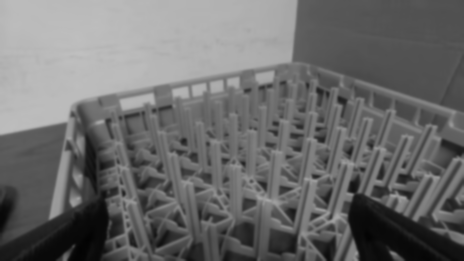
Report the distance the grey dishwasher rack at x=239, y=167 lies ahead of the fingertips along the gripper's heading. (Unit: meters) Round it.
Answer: 0.14 m
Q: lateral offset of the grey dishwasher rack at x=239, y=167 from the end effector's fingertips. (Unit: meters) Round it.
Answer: Right by 0.01 m
